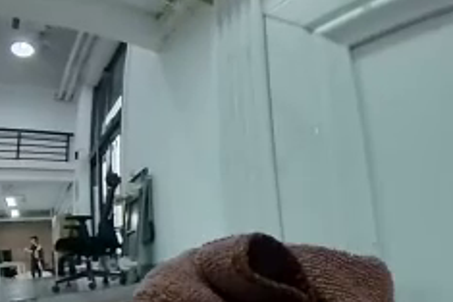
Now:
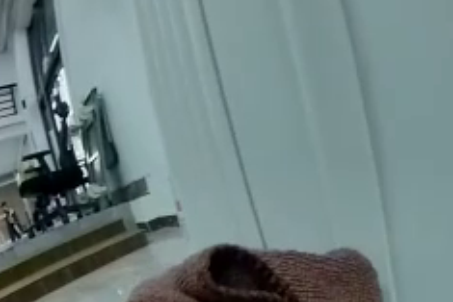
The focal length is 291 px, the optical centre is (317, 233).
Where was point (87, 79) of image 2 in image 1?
[140, 159]
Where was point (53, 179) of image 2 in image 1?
[89, 243]
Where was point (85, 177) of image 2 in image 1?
[119, 244]
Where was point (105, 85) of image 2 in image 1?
[156, 169]
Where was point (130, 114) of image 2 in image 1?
[174, 203]
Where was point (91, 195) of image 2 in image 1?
[121, 266]
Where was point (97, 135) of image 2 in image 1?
[139, 211]
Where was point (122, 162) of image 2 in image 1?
[157, 242]
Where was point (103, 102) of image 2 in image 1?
[151, 184]
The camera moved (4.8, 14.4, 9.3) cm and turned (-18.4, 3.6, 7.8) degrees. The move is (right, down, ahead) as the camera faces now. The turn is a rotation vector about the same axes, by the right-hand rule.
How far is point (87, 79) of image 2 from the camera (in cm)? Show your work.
Match in image 1: (140, 159)
Lens distortion: too large to triangulate
Depth ≈ 214.5 cm
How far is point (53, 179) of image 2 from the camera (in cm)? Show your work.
Match in image 1: (89, 243)
Lens distortion: too large to triangulate
Depth ≈ 197.4 cm
